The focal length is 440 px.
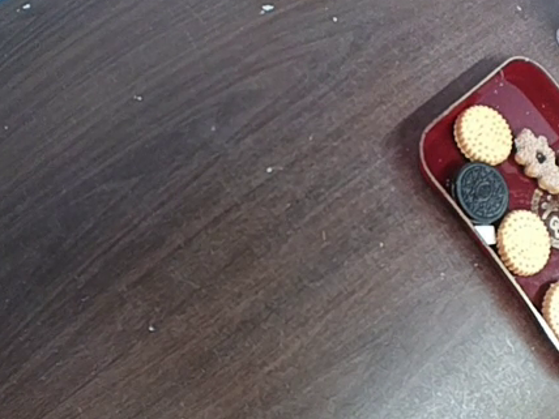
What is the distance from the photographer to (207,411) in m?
0.254

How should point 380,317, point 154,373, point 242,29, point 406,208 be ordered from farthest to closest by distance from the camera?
point 242,29
point 406,208
point 380,317
point 154,373

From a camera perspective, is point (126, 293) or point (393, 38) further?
point (393, 38)

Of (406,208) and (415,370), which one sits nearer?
(415,370)

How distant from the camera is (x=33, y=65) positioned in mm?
307

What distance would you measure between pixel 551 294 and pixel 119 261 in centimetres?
30.9

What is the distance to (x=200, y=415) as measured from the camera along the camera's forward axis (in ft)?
0.828

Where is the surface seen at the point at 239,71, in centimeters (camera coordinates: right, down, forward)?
(-2.9, -10.3, 31.7)

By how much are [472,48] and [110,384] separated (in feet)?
1.266

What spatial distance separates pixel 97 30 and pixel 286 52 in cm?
15.5

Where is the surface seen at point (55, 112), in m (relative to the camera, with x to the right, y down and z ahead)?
(-0.168, -0.075, 0.298)

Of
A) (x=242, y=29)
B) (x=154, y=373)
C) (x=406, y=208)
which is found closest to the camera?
(x=154, y=373)

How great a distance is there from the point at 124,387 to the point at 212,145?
0.563 feet

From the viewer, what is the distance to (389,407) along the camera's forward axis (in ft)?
0.863

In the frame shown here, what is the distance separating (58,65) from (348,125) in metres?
0.231

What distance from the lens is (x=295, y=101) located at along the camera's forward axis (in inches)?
12.35

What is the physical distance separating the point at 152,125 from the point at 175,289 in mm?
116

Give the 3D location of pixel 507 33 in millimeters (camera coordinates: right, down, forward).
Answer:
(212, -169, 355)

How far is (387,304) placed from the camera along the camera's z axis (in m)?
0.281

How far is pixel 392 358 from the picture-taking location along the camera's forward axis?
10.70 inches

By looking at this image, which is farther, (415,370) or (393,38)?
(393,38)

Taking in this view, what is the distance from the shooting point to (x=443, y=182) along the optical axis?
30.5 cm

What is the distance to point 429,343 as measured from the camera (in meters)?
0.276
